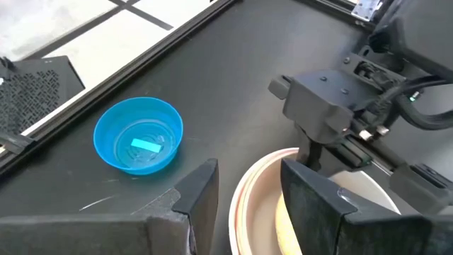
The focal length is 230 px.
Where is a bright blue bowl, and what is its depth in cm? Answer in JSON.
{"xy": [137, 137], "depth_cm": 37.2}
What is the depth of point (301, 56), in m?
0.538
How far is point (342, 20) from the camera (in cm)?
64.9
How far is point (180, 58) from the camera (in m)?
0.487
